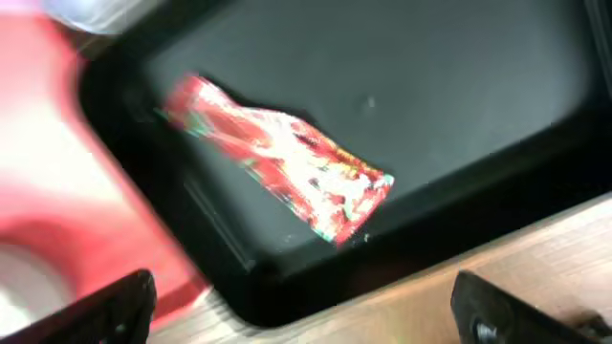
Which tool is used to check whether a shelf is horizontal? A spirit level
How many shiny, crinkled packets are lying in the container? Just one
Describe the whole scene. A shiny red packet with white and green markings lies in a black tray on a light wooden surface. There is a bright red area and a blurry white object on the left, and dark gripper tips show at the bottom corners. The picture is quite blurry.
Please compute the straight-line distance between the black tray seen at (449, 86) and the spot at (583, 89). Roughly 7.3 centimetres.
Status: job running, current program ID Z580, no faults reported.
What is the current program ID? The current program ID is Z580.
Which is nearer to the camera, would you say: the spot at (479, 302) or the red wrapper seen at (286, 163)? The spot at (479, 302).
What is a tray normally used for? A tray is used for holding or carrying things.
